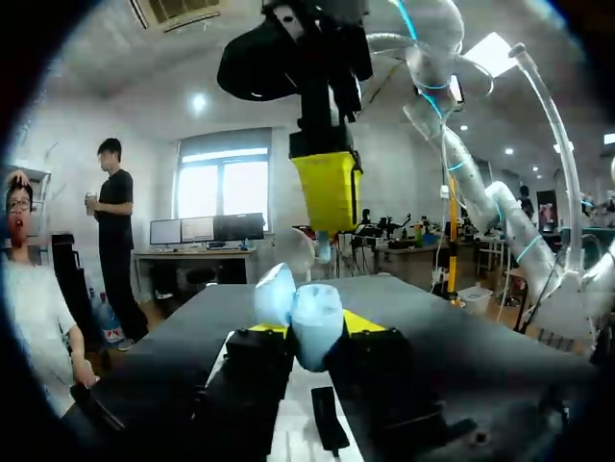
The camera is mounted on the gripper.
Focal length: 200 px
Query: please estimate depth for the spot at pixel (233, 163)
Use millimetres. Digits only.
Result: 2720
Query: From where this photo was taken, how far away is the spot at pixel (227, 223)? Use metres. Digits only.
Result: 2.333
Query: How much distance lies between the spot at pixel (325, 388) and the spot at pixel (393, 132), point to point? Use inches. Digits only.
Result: 136.6
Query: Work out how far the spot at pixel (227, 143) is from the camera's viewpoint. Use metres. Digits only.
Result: 2.597
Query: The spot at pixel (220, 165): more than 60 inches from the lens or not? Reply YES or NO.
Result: YES.
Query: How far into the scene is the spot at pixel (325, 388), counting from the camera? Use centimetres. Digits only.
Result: 14.8
